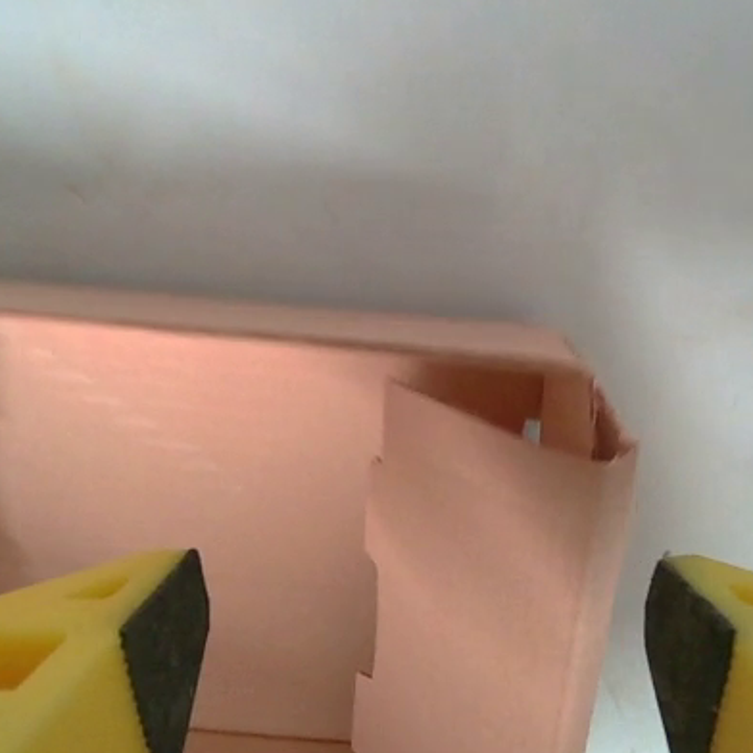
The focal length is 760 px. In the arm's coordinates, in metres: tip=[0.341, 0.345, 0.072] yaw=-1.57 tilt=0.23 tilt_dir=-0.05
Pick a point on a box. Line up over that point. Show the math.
Box: at (396, 490)
Going straight down, the gripper lands at: (424, 467)
Gap right in the image: about -0.005 m
Gap up in the image: about -0.010 m
Image right, in the arm's axes = (cos(yaw), sin(yaw)) = (cos(-1.57), sin(-1.57)) = (0.001, -1.000)
Image up, in the arm's axes = (-sin(yaw), cos(yaw)) = (1.000, 0.001)
Move = gap right * image right + gap up * image up = -0.005 * (0.001, -1.000) + (-0.010) * (1.000, 0.001) = (-0.010, 0.005) m
Target = tip + move = (0.341, 0.345) + (-0.010, 0.005) = (0.331, 0.350) m
Distance to move = sqrt((-0.010)^2 + 0.005^2) = 0.011 m
Already lined up (within 0.02 m)? 0.011 < 0.02, so yes
